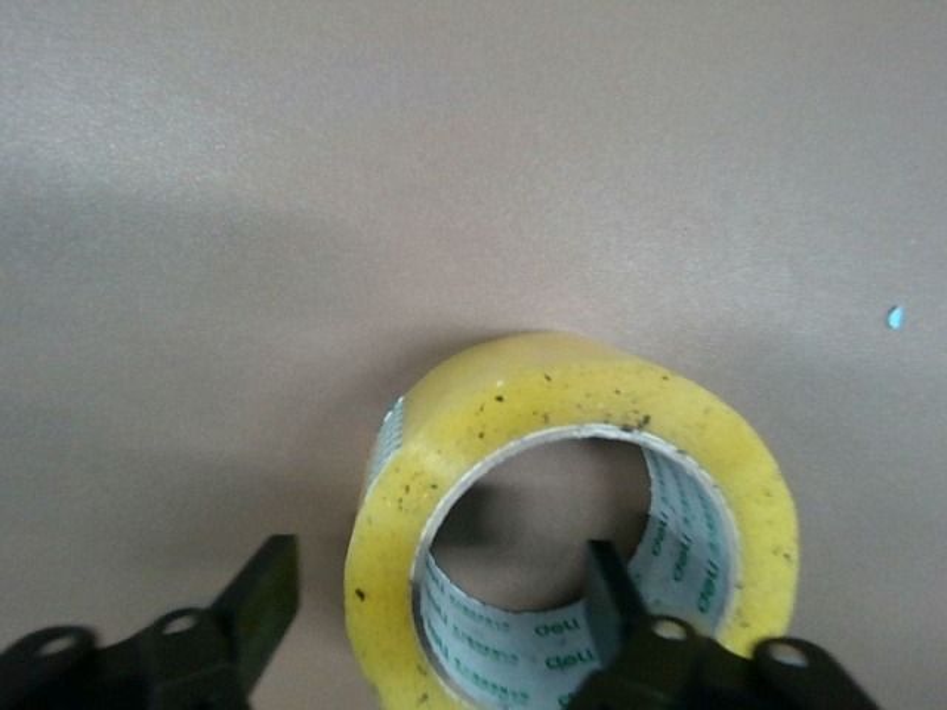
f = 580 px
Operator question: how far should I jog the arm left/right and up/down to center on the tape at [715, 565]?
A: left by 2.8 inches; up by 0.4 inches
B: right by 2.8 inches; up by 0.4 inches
B
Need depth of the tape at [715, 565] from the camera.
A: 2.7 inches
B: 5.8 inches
B
